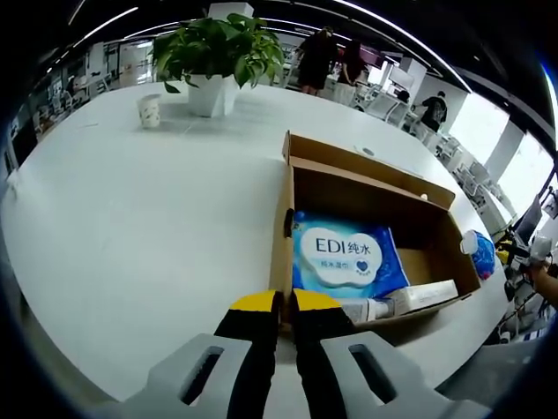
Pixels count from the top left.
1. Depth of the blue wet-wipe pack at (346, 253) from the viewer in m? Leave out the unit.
0.204
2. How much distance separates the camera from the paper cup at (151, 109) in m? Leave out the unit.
0.336
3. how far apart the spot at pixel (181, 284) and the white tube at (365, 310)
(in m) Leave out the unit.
0.192
